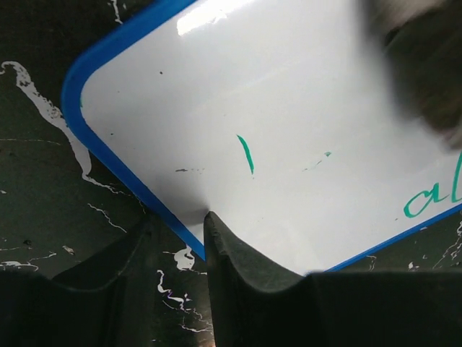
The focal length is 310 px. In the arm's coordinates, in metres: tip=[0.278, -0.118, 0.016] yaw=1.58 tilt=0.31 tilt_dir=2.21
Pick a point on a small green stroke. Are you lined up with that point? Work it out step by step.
Small green stroke: at (247, 150)
Where the gripper would land: (180, 213)
Error right in the image ≈ 0.029 m
Error up in the image ≈ 0.033 m
Image right, in the arm's axes = (cos(yaw), sin(yaw)) = (cos(1.58), sin(1.58)) = (-0.009, 1.000)
Image up, in the arm's axes = (-sin(yaw), cos(yaw)) = (-1.000, -0.009)
Move = error right × image right + error up × image up = 0.029 × (-0.009, 1.000) + 0.033 × (-1.000, -0.009) = (-0.033, 0.029) m
Target = tip + move = (0.278, -0.118) + (-0.033, 0.029) = (0.245, -0.089) m
Distance to move = √((-0.033)² + 0.029²) = 0.044 m
Lined up (within 0.02 m)? 0.044 ≥ 0.02, so no
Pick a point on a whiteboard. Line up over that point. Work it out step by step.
Whiteboard: at (232, 108)
Where the gripper would land: (180, 213)
Error right in the image ≈ 0.019 m
Error up in the image ≈ 0.054 m
Image right, in the arm's axes = (cos(yaw), sin(yaw)) = (cos(1.58), sin(1.58)) = (-0.009, 1.000)
Image up, in the arm's axes = (-sin(yaw), cos(yaw)) = (-1.000, -0.009)
Move = error right × image right + error up × image up = 0.019 × (-0.009, 1.000) + 0.054 × (-1.000, -0.009) = (-0.054, 0.019) m
Target = tip + move = (0.278, -0.118) + (-0.054, 0.019) = (0.224, -0.099) m
Distance to move = √((-0.054)² + 0.019²) = 0.057 m
Lined up before moving (within 0.02 m)? 0.057 ≥ 0.02, so no
